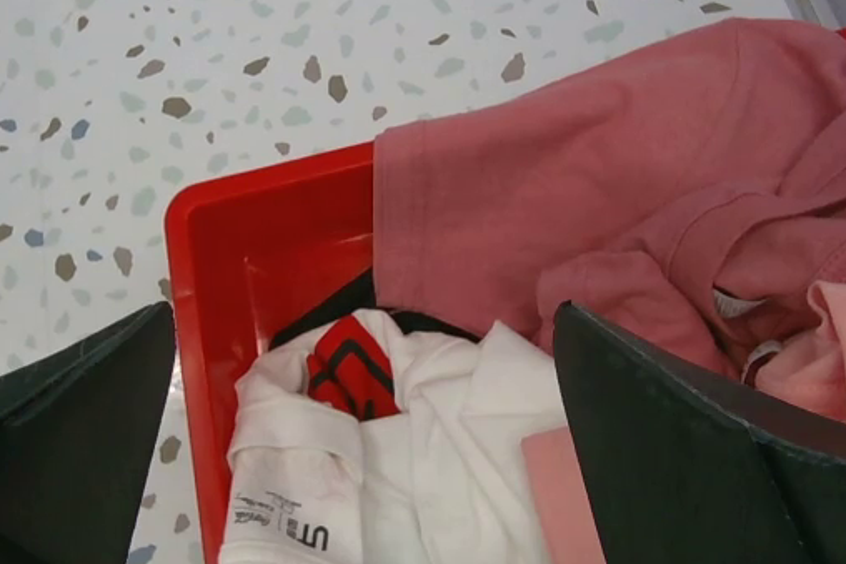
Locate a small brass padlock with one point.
not in this picture
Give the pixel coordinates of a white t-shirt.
(405, 499)
